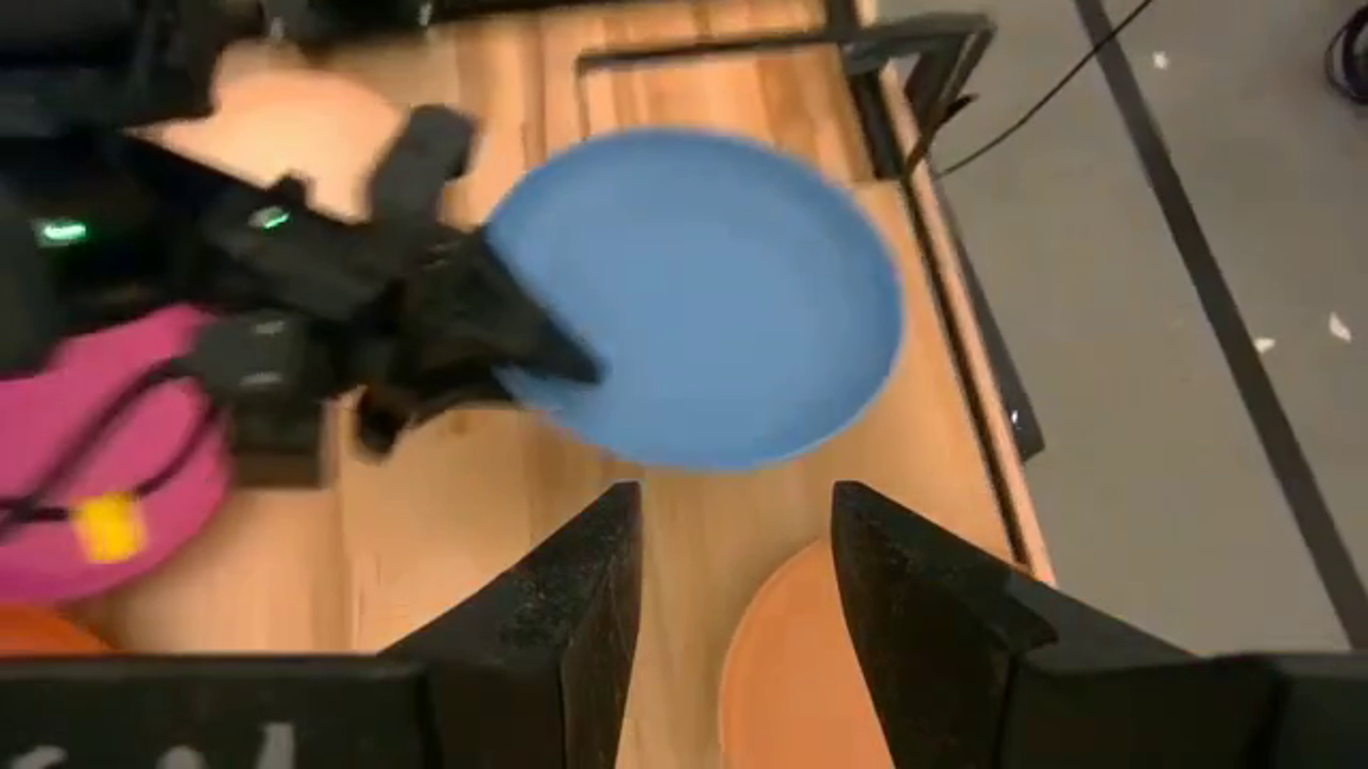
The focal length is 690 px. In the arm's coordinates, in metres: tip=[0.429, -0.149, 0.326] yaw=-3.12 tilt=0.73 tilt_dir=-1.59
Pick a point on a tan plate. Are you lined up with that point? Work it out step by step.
Tan plate: at (800, 723)
Going straight down, the gripper lands at: (683, 609)
Error right in the image ≈ 0.056 m
Error up in the image ≈ -0.054 m
Image right, in the arm's axes = (cos(yaw), sin(yaw)) = (cos(-3.12), sin(-3.12)) = (-1.000, -0.022)
Image up, in the arm's axes = (-sin(yaw), cos(yaw)) = (0.022, -1.000)
Move = error right × image right + error up × image up = 0.056 × (-1.000, -0.022) + (-0.054) × (0.022, -1.000) = (-0.057, 0.053) m
Goal = tip + move = (0.429, -0.149) + (-0.057, 0.053) = (0.372, -0.096) m
Length of the move = √((-0.057)² + 0.053²) = 0.078 m
Lined up (within 0.02 m)? 0.078 ≥ 0.02, so no
